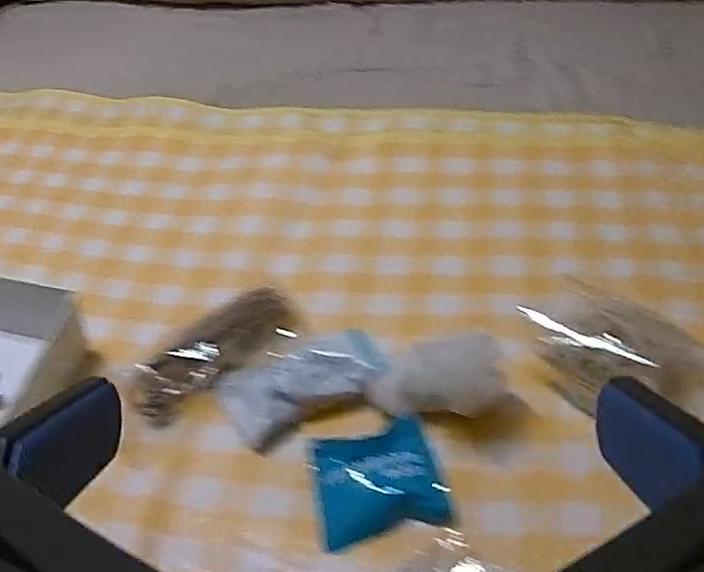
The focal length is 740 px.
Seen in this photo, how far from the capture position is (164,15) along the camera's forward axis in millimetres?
881

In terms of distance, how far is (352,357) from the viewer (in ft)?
1.374

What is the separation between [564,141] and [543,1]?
1.106ft

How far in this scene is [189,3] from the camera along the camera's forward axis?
0.894 metres

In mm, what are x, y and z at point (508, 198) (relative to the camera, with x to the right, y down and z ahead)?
(118, -65, 546)

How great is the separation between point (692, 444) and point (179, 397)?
37.0 centimetres

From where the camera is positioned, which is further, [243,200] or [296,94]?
[296,94]

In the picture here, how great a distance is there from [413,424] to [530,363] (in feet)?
0.286

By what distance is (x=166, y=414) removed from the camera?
0.425 m

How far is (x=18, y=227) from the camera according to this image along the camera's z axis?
57.0 centimetres

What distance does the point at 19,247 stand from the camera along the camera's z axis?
1.810ft

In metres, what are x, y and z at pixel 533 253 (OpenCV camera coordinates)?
(0.124, -0.021, 0.497)

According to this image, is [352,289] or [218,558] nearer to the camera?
[218,558]

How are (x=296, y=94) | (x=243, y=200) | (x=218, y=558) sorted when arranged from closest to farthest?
(x=218, y=558) < (x=243, y=200) < (x=296, y=94)

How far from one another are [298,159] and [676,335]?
350 millimetres

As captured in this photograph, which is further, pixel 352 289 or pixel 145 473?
pixel 352 289

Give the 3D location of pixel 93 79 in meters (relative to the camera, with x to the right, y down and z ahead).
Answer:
(-0.285, -0.220, 0.754)

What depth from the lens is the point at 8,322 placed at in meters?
0.468

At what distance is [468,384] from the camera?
1.217 feet

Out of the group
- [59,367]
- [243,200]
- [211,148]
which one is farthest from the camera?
[211,148]

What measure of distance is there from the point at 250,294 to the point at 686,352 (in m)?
0.270

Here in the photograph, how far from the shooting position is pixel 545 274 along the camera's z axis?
0.483 m

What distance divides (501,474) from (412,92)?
1.385ft
